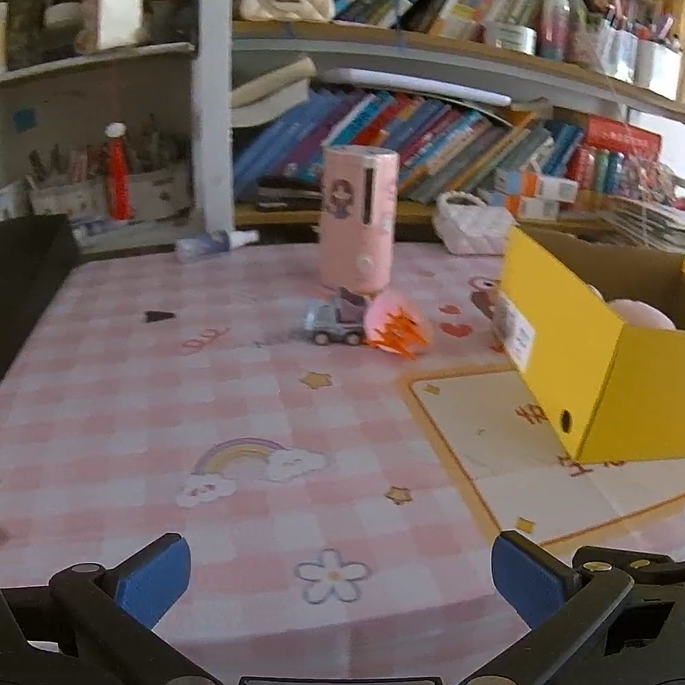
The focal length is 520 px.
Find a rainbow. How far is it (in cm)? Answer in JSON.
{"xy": [212, 462], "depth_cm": 34.2}
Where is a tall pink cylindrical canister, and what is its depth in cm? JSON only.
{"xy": [361, 177], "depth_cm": 49.8}
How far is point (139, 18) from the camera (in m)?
0.45
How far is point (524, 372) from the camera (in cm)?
44.7
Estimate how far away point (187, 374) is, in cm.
42.9
